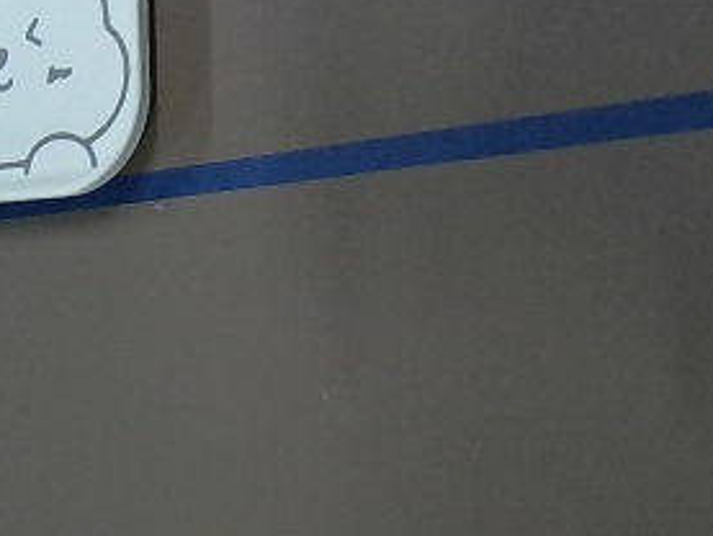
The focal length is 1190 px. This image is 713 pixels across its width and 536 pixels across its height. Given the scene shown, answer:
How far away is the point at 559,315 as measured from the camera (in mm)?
336

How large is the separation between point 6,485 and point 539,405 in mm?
201

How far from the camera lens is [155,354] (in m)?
0.394

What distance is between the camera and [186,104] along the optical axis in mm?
394

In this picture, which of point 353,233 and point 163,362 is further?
point 163,362

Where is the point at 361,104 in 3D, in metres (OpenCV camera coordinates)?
(0.001, -0.049, 0.365)

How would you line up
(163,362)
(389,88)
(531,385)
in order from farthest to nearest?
1. (163,362)
2. (389,88)
3. (531,385)

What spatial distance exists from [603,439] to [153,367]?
15.2 centimetres

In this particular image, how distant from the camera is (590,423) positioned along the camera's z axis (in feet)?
1.084

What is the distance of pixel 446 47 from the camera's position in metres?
0.355

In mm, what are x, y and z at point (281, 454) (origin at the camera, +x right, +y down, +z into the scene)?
(-24, 59, 371)

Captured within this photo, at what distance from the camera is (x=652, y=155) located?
32.8 cm

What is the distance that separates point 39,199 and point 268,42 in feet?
0.339

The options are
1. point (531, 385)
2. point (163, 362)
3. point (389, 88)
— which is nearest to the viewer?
point (531, 385)

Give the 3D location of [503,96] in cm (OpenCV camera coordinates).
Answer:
(4.1, -4.8, 34.6)

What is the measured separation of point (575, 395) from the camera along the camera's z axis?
0.333 m

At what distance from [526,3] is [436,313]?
90mm

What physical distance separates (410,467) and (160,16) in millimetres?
171

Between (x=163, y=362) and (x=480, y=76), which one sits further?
(x=163, y=362)

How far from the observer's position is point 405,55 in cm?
36.0

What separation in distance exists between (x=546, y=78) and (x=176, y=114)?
12.5cm

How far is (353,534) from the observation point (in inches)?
14.14
